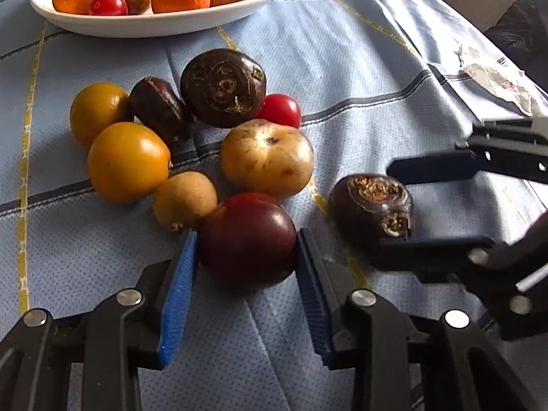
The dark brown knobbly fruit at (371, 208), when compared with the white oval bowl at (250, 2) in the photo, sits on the right.
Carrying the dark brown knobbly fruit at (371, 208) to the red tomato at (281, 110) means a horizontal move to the left in the frame.
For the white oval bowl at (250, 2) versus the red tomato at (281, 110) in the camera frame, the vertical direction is up.
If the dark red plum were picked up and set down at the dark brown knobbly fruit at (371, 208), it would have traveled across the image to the right.
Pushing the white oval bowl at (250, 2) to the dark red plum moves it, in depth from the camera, closer
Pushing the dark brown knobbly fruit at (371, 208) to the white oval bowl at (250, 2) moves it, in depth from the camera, farther
